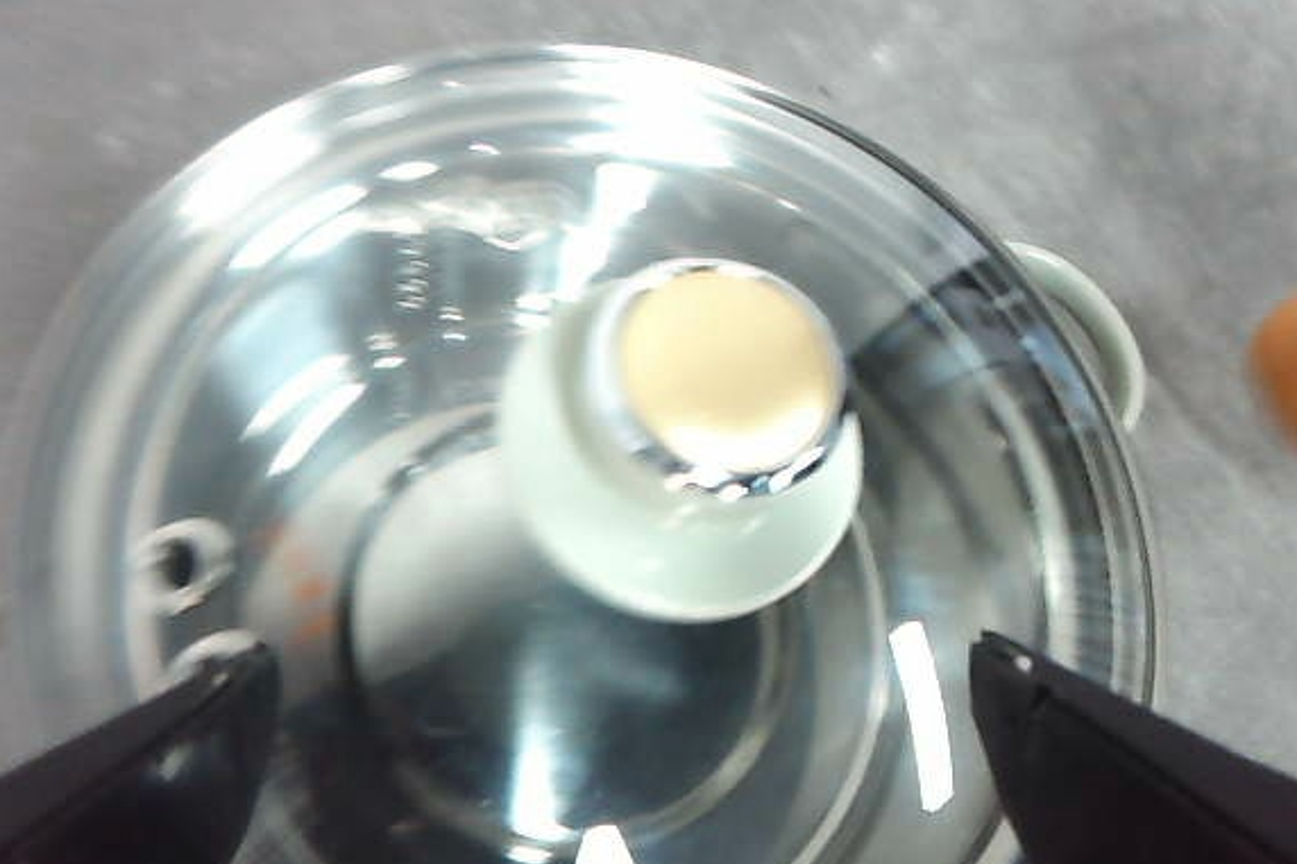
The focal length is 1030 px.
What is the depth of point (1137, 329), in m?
0.448
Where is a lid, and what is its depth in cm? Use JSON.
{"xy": [568, 534], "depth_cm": 18.0}
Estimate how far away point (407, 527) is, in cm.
29.7
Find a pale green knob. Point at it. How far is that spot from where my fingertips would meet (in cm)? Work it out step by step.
Where the fingertips would meet: pixel (626, 672), depth: about 13.3 cm
Pale green knob: pixel (728, 384), depth: about 17.1 cm
Forward = object depth - fingertip depth = 17.1 - 13.3 = 3.8 cm
Right of the fingertips: about 1.7 cm
Down from the fingertips: about -4.0 cm
Distance = sqrt(forward^2 + right^2 + down^2) = sqrt(3.8^2 + 1.7^2 + (-4.0)^2) = 5.8 cm
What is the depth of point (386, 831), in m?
0.272
